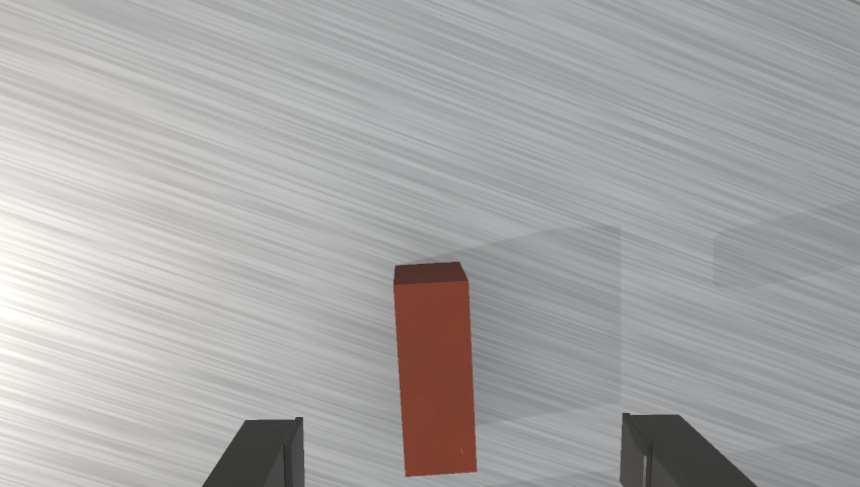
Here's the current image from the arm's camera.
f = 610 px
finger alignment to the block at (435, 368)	left: 0.5 cm, up: 0.4 cm
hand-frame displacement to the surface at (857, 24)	right: 15.0 cm, up: 12.2 cm, forward: 8.1 cm
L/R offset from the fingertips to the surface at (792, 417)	right: 14.0 cm
